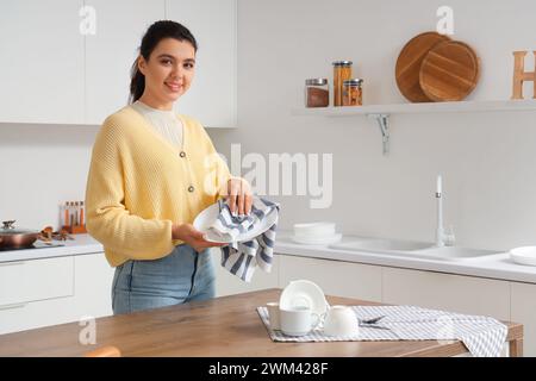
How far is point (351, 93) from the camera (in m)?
3.832
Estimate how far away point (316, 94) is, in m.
3.967
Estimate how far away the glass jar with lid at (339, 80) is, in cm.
391.0
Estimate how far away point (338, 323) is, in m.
1.820
